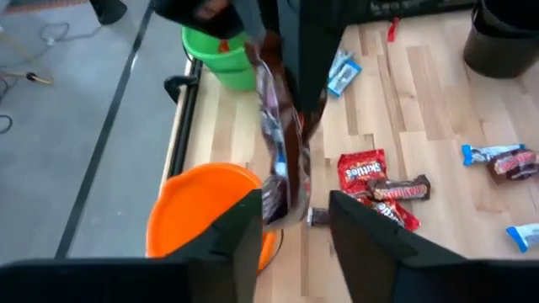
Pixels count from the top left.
Q: Could you tell me how far to the left or right the brown candy bar at (x=282, y=160) is from the fingers, in cm?
A: Left by 0.6 centimetres
Q: Using the camera on my hand, how far up or down is the brown candy bar at (x=282, y=160) from where I point, in cm?
A: Up by 1.6 centimetres
